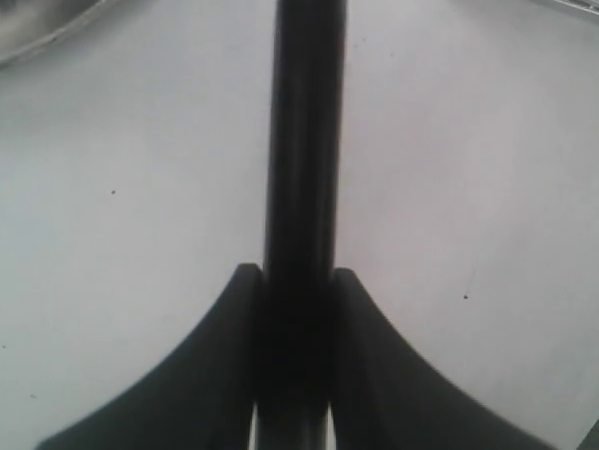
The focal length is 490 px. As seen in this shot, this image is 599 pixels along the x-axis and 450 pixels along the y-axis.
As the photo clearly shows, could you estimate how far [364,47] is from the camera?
0.224 m

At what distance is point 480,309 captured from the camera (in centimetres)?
29.4

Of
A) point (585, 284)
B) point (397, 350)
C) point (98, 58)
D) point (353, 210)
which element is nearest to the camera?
point (397, 350)

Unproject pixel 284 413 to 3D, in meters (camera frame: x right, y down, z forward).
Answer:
(-0.003, 0.040, 0.108)

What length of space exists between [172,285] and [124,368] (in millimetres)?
43

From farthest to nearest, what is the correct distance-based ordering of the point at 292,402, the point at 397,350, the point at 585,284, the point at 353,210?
the point at 585,284, the point at 353,210, the point at 292,402, the point at 397,350

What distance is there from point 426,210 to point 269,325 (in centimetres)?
17.4

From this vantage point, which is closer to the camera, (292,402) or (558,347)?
(292,402)

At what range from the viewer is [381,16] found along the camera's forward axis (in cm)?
22.2

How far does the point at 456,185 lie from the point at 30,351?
0.217 metres

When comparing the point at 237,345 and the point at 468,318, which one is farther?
the point at 468,318

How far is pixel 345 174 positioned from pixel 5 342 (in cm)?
16.4

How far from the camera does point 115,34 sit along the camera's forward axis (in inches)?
7.41

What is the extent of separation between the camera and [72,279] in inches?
8.26

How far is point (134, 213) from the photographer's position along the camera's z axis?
210 millimetres

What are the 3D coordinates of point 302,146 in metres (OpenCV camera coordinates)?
(0.001, -0.017, 0.102)

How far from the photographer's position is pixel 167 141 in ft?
0.677

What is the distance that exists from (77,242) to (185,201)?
1.84 inches

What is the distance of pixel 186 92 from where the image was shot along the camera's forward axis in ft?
0.667

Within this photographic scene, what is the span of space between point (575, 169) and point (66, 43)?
0.273 m

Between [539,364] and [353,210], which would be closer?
[353,210]

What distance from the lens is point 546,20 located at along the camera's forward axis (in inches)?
9.94

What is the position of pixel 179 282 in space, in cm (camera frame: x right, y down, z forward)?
(-5.4, 2.6, 22.6)
